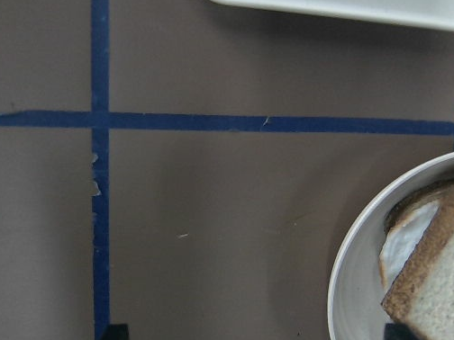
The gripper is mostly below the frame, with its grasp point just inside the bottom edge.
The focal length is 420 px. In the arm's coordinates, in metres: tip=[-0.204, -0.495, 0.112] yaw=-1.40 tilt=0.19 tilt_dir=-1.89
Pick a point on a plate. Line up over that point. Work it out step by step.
Plate: pixel (357, 317)
Going straight down, the gripper lands at: (210, 238)
Error right in the image ≈ 0.101 m
Error up in the image ≈ -0.064 m
Image right, in the arm's axes = (cos(yaw), sin(yaw)) = (cos(-1.40), sin(-1.40)) = (0.170, -0.985)
Image up, in the arm's axes = (-sin(yaw), cos(yaw)) = (0.985, 0.170)
Move = error right × image right + error up × image up = 0.101 × (0.170, -0.985) + (-0.064) × (0.985, 0.170) = (-0.046, -0.110) m
New position = tip + move = (-0.204, -0.495) + (-0.046, -0.110) = (-0.250, -0.605) m
Distance to move = √((-0.046)² + (-0.110)²) = 0.119 m
Lined up to begin with (within 0.02 m)? 0.119 ≥ 0.02, so no
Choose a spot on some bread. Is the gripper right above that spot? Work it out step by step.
Bread: pixel (447, 293)
Going straight down, the gripper lands at: (210, 238)
Error right in the image ≈ 0.137 m
Error up in the image ≈ -0.030 m
Image right, in the arm's axes = (cos(yaw), sin(yaw)) = (cos(-1.40), sin(-1.40)) = (0.170, -0.985)
Image up, in the arm's axes = (-sin(yaw), cos(yaw)) = (0.985, 0.170)
Move = error right × image right + error up × image up = 0.137 × (0.170, -0.985) + (-0.030) × (0.985, 0.170) = (-0.006, -0.140) m
New position = tip + move = (-0.204, -0.495) + (-0.006, -0.140) = (-0.210, -0.635) m
Distance to move = √((-0.006)² + (-0.140)²) = 0.140 m
Lined up (within 0.02 m)? 0.140 ≥ 0.02, so no
